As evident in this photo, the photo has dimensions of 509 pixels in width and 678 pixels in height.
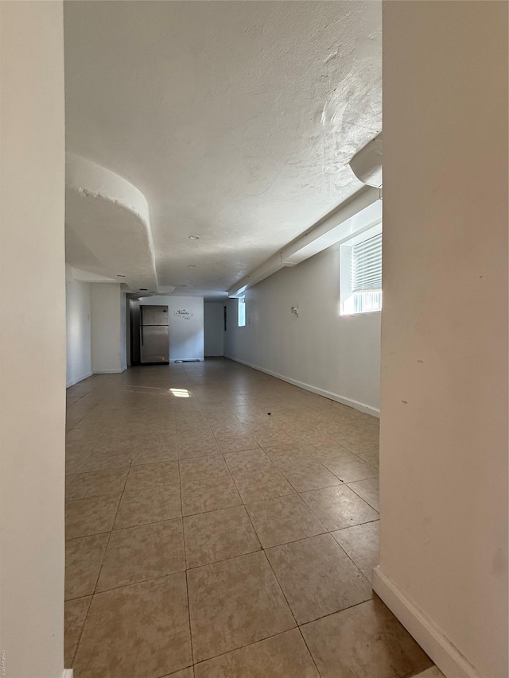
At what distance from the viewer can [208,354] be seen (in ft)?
40.8

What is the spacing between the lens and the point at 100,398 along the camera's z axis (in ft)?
14.5

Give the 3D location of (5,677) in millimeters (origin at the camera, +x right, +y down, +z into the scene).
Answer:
(-450, 611, 472)

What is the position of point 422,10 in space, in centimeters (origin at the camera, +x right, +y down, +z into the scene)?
(57, -112, 89)

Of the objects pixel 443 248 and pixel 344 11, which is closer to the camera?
pixel 443 248

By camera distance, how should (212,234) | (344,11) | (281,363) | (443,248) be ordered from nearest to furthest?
(443,248)
(344,11)
(212,234)
(281,363)

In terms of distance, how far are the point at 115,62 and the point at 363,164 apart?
1.70 m

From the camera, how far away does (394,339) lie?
996mm

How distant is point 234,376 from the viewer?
21.8 ft

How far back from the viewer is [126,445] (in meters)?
2.57

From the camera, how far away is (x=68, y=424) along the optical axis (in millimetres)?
3119

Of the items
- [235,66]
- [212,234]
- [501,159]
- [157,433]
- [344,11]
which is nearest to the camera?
[501,159]

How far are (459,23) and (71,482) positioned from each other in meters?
3.00

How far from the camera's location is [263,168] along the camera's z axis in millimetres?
2236

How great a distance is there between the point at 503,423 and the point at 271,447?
208 centimetres

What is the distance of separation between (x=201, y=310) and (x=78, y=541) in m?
9.12

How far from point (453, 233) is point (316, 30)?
1265 mm

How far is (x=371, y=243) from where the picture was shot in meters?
3.46

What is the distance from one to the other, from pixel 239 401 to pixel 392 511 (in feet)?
10.9

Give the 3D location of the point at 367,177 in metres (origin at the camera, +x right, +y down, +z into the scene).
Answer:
(0.91, -1.30, 2.11)

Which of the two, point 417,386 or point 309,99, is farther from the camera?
point 309,99

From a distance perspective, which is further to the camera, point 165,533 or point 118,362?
point 118,362

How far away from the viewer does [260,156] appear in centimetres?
209
